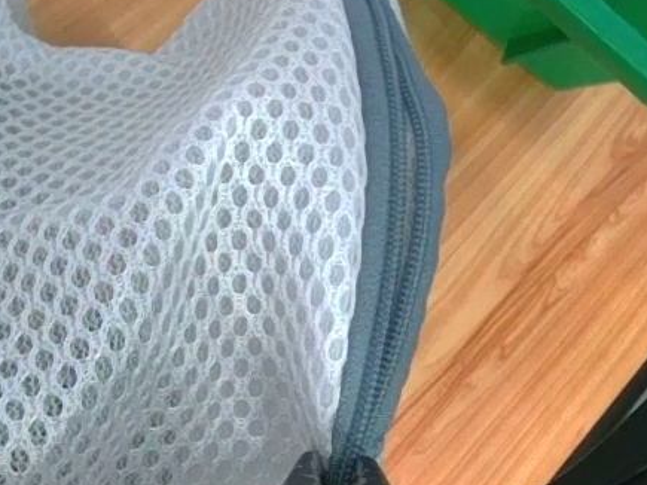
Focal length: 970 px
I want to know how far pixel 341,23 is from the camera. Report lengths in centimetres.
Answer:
around 15.9 centimetres
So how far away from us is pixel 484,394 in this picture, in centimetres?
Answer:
around 35.4 centimetres
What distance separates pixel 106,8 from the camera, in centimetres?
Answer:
around 29.4 centimetres
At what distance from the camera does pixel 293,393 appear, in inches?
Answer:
around 5.7 inches
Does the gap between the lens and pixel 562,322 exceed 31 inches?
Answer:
nope
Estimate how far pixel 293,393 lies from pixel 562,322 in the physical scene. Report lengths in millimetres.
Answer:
around 249 millimetres
